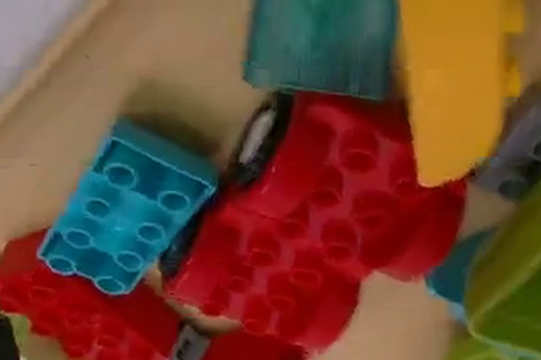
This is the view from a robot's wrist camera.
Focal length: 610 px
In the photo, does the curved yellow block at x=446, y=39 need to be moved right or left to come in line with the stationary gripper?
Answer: Left.
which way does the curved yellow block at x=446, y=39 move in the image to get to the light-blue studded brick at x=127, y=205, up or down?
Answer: Down.
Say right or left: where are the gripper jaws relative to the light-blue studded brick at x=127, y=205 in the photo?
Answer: Right.
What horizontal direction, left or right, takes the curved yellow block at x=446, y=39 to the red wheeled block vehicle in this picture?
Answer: Left.
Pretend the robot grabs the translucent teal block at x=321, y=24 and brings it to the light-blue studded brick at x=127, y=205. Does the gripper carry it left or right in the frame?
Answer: Left.
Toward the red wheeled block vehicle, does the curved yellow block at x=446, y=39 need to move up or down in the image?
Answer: Down.
